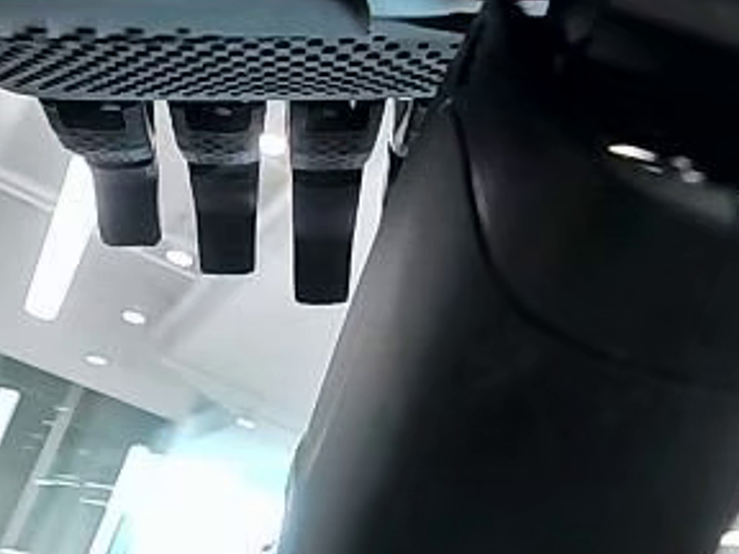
Operator: hey which is further back, point (427, 209) or point (245, 211)
A. point (427, 209)
B. point (245, 211)
Robot: B. point (245, 211)
Operator: Depth to point (121, 126), please.
A. 6.6 cm
B. 12.9 cm
Robot: B. 12.9 cm
Operator: What distance is point (339, 534) from the camera at?
A. 7.2 cm
B. 3.8 cm
C. 2.0 cm
Robot: A. 7.2 cm
Operator: I'd like the distance from the camera to point (37, 34).
A. 2.3 cm
B. 4.1 cm
C. 7.2 cm
Robot: C. 7.2 cm
